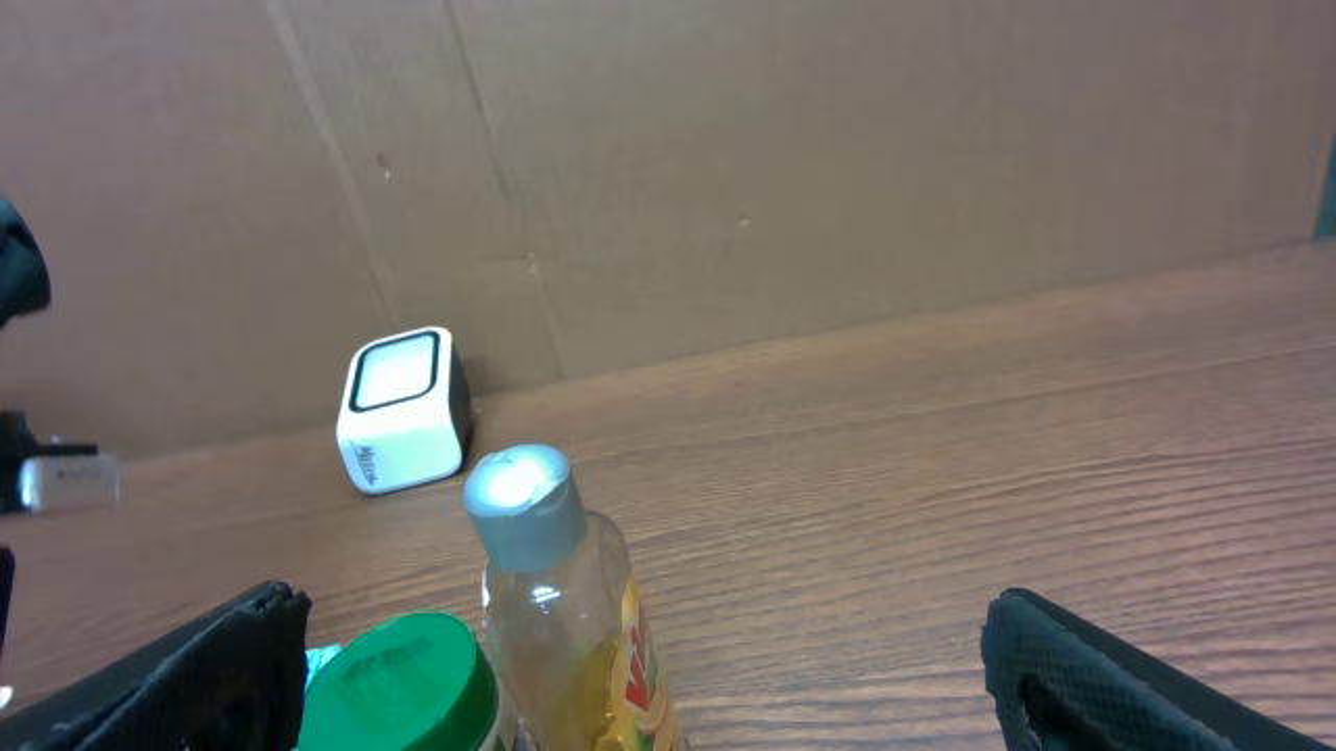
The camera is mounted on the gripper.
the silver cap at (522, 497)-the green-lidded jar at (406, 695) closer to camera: The silver cap.
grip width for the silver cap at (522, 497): 2.9cm.
